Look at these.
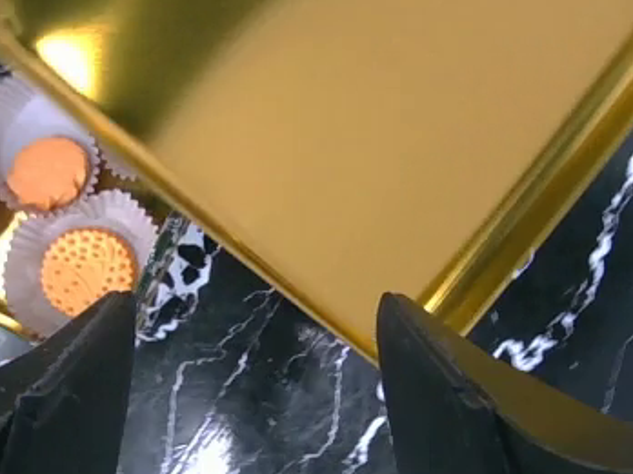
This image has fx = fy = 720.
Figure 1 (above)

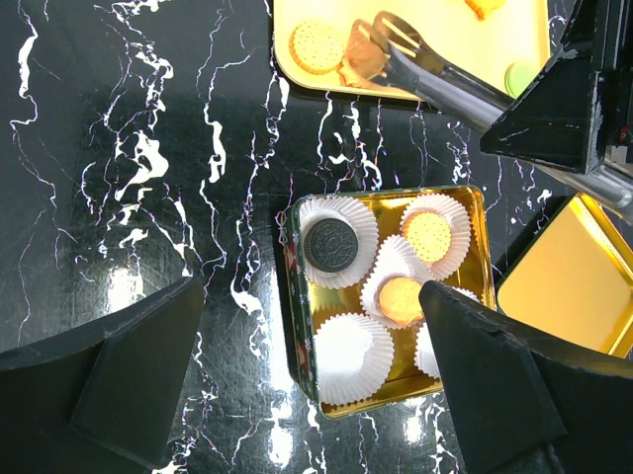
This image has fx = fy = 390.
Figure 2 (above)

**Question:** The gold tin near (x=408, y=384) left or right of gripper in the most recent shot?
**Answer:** Right

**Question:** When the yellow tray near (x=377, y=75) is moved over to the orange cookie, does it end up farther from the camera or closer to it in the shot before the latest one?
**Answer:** Farther

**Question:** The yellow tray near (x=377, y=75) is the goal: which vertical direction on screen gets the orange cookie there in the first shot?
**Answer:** Up

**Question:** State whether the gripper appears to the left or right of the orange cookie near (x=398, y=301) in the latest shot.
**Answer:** Left

